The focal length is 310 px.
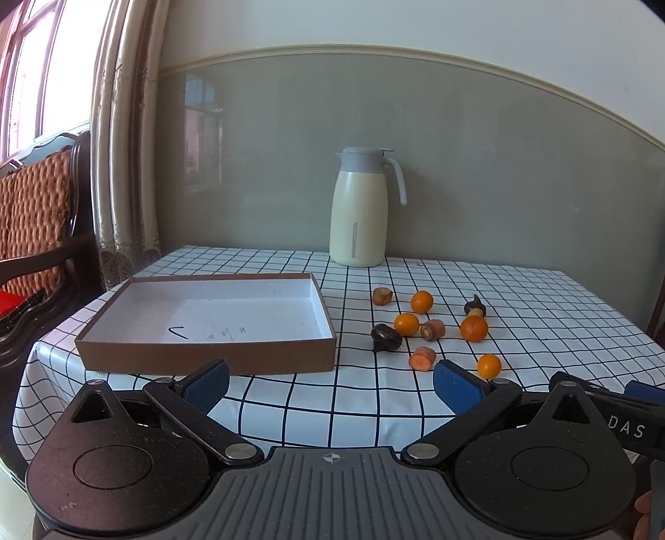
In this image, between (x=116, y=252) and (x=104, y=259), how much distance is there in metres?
0.06

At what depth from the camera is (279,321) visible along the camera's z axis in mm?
449

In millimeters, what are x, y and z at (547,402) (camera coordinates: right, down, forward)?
(63, 34, 71)

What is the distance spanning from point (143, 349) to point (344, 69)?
0.74 meters

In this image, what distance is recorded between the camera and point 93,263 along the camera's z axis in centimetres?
71.9

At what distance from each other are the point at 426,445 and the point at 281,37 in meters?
0.90

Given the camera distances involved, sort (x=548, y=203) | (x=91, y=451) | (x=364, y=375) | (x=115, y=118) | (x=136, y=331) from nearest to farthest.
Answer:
(x=91, y=451), (x=364, y=375), (x=136, y=331), (x=115, y=118), (x=548, y=203)

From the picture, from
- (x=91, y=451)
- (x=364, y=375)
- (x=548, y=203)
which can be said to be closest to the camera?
(x=91, y=451)

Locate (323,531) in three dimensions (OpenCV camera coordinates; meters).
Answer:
(-0.002, 0.040, 0.039)

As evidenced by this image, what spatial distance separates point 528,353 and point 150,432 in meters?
0.47

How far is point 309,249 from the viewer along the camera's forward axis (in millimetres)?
809

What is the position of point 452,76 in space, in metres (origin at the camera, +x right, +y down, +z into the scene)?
(0.308, -0.541, 0.619)

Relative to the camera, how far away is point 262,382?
0.33 meters

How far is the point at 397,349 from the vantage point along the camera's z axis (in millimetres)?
389

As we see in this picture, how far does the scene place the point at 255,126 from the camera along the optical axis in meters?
0.71

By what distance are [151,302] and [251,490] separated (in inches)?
20.23

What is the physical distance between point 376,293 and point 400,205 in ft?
1.08

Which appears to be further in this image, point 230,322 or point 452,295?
point 452,295

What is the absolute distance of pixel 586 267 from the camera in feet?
2.45

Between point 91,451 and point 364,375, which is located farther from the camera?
point 364,375

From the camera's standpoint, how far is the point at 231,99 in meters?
0.68

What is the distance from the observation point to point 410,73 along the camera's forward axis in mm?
629

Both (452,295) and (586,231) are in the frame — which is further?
(586,231)
